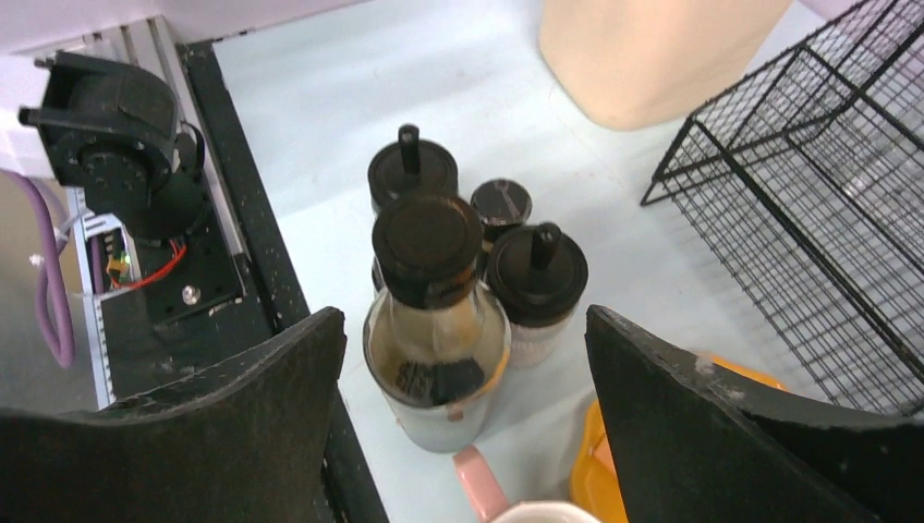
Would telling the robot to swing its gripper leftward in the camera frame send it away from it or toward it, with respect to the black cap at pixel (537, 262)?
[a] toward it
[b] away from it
b
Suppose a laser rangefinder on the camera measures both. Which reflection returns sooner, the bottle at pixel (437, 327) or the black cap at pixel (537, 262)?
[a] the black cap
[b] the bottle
b
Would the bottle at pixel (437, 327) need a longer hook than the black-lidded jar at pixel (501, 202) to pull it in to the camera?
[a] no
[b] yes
a
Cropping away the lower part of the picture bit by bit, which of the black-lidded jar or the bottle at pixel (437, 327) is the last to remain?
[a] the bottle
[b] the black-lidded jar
b
